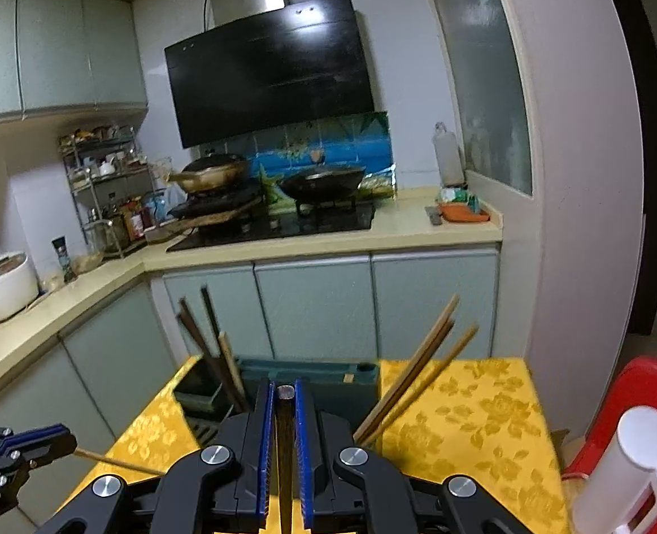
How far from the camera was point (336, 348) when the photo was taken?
3.706ft

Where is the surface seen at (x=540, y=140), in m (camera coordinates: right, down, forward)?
(0.430, -0.260, 0.570)

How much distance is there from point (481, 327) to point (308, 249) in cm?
59.4

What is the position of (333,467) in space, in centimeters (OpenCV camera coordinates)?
(0.2, 4.7, 7.2)

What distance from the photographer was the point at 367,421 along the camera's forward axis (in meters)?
0.31

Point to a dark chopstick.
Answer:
[286,499]

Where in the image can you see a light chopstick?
(118, 462)

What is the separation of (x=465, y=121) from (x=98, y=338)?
4.939 ft

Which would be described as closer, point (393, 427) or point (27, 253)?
point (393, 427)

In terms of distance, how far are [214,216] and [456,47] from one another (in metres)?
1.10

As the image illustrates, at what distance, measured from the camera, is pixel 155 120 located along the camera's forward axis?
4.884 feet

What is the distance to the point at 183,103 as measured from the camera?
1.32 m

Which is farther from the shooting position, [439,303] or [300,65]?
[300,65]

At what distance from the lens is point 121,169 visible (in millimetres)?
1345

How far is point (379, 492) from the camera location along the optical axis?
0.201 feet

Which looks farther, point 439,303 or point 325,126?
point 325,126

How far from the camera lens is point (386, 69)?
50.56 inches

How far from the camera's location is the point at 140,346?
108.9cm

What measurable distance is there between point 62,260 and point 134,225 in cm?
39.8
